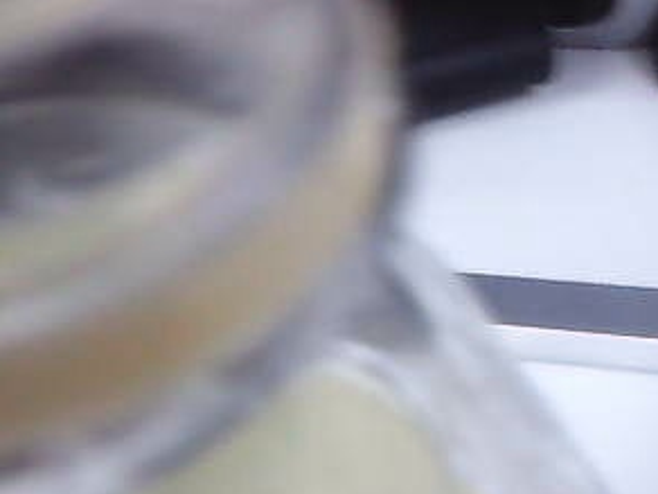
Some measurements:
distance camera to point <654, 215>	26.5 cm
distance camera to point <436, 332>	24.5 cm
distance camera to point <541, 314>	24.2 cm
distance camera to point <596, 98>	30.3 cm
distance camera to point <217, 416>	23.6 cm
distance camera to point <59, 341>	25.3 cm
